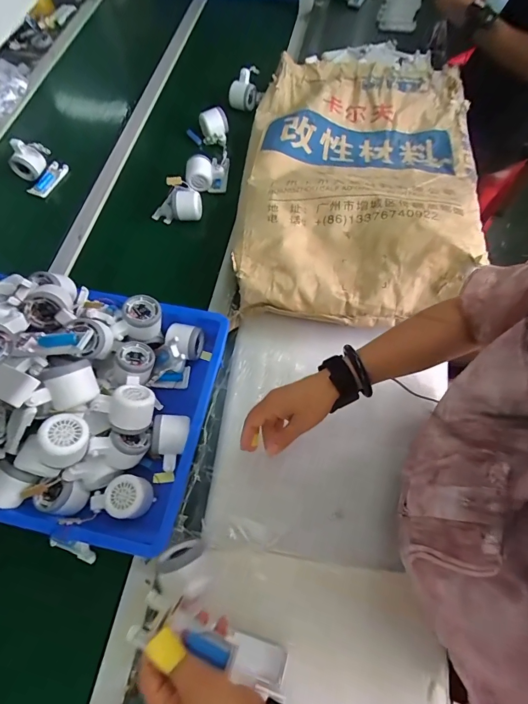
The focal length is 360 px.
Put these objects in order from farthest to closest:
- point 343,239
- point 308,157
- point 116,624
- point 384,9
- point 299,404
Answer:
1. point 384,9
2. point 308,157
3. point 343,239
4. point 116,624
5. point 299,404

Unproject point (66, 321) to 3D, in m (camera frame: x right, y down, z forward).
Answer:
(-0.282, -0.044, 0.511)

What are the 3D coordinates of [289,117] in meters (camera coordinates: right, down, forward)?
(0.056, -0.523, 0.797)

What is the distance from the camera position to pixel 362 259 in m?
0.622

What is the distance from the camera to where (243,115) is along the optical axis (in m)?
0.895

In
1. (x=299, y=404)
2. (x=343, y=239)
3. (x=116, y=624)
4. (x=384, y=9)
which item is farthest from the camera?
(x=384, y=9)

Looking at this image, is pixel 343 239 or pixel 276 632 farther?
pixel 343 239

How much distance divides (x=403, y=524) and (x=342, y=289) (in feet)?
1.201

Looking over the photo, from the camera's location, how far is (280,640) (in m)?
0.467

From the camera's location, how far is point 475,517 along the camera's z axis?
10.88 inches

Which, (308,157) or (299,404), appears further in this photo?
(308,157)

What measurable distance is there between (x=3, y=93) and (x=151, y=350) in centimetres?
85.9

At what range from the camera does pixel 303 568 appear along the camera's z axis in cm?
50.9

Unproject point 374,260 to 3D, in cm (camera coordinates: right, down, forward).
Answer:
(19.2, -15.8, 61.8)

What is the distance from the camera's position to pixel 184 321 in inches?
24.05

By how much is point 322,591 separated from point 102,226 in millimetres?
684

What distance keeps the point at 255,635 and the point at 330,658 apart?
0.103m

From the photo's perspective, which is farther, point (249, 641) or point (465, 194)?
point (465, 194)

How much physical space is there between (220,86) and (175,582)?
1011 mm

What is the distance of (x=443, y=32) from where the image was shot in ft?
3.299

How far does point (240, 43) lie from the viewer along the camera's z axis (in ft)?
2.751

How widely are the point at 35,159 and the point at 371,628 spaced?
1097mm

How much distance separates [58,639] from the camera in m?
0.599
